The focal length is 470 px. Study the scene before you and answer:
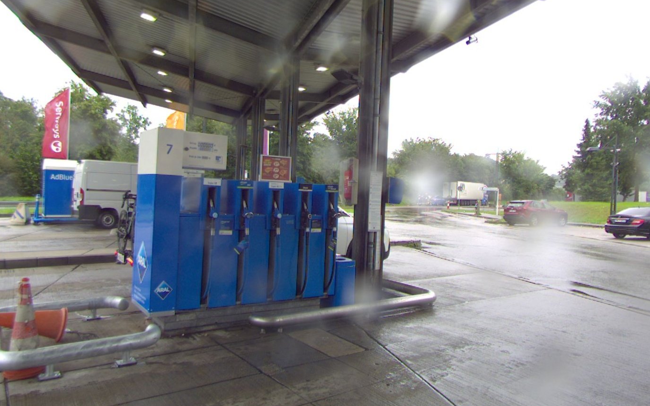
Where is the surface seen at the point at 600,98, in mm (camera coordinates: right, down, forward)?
(31488, -11620, 55897)

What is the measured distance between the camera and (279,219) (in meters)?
5.36

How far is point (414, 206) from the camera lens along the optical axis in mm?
71093

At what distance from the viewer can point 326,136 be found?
217 feet

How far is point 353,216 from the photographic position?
6455 mm

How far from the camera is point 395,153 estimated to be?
78.3m

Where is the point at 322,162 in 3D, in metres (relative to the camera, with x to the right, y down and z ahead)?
(-0.36, -4.95, 59.33)

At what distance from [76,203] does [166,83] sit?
20.9ft

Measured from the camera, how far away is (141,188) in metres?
4.54

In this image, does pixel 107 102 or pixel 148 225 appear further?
pixel 107 102

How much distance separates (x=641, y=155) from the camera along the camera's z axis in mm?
50544

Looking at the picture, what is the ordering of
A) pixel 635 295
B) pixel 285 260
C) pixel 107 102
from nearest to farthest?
1. pixel 285 260
2. pixel 635 295
3. pixel 107 102

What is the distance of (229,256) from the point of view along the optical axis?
5009mm

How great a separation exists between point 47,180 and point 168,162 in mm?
16279

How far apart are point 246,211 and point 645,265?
9522mm

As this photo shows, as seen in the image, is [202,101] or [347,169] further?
[202,101]

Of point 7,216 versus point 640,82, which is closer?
point 7,216

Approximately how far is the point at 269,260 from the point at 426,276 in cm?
381

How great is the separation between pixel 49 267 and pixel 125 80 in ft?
46.1

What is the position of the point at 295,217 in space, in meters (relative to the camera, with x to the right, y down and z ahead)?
(-0.36, 0.17, 5.47)

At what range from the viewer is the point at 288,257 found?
5477 mm

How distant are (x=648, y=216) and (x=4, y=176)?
42.6 m

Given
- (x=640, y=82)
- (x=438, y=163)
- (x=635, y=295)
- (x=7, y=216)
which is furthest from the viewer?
(x=438, y=163)
